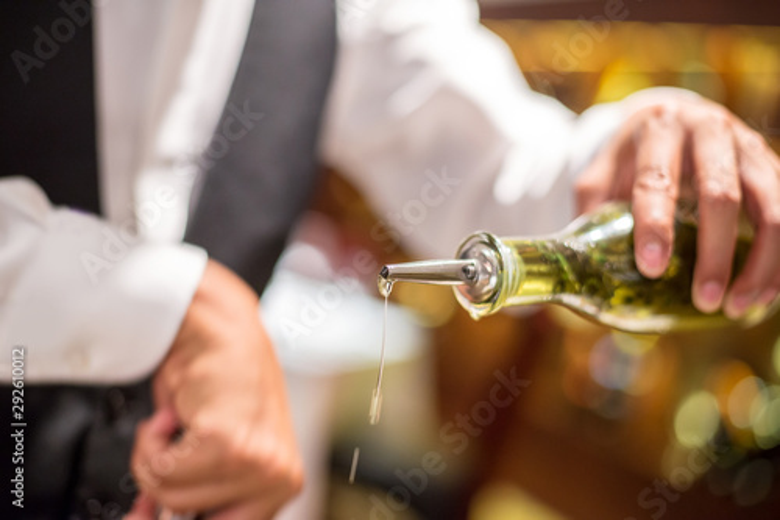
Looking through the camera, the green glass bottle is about 44.4 centimetres away.
